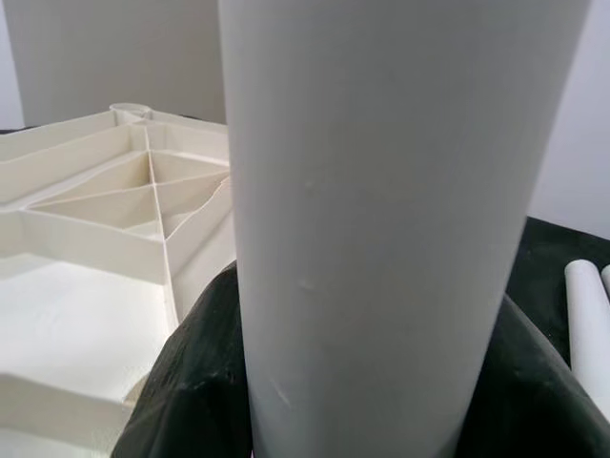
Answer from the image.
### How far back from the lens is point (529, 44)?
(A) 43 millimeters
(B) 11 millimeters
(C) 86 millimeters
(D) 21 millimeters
(A)

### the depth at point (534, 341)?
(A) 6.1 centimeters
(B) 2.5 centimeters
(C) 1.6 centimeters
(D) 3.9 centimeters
(A)

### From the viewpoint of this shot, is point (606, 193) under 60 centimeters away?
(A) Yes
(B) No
(A)

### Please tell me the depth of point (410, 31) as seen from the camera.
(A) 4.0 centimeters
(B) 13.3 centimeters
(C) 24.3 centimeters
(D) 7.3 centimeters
(A)

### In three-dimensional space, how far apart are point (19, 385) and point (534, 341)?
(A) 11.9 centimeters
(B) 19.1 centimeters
(B)

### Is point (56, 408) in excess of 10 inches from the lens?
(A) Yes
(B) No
(B)

